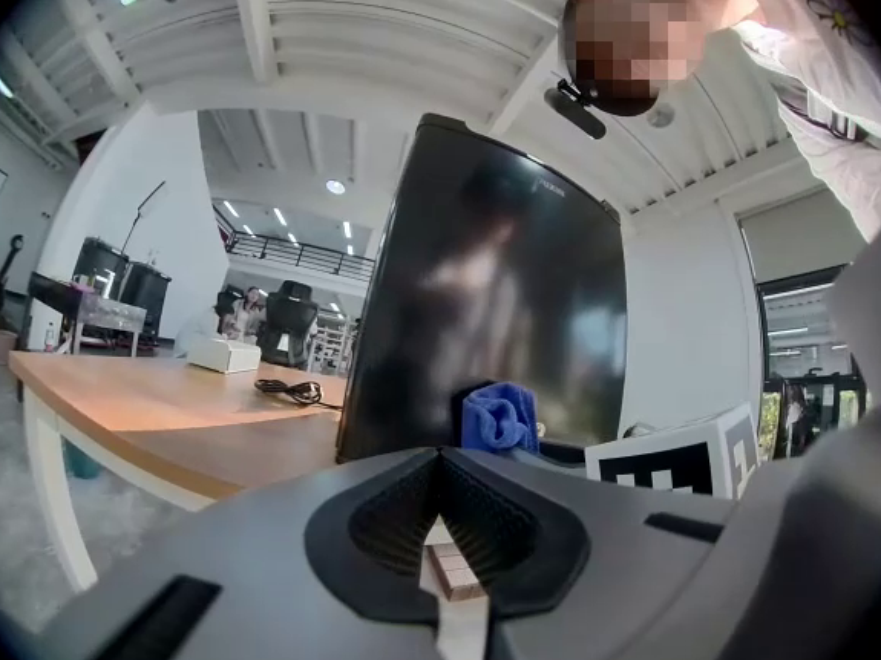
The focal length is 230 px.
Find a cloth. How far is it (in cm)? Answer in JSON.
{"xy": [500, 414], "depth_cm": 21.2}
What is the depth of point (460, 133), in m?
0.270
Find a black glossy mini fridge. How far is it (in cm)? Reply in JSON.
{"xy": [486, 300], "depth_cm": 25.5}
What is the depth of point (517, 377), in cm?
25.9
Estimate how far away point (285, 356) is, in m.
1.989
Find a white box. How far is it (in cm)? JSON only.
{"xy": [225, 354], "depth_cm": 51.8}
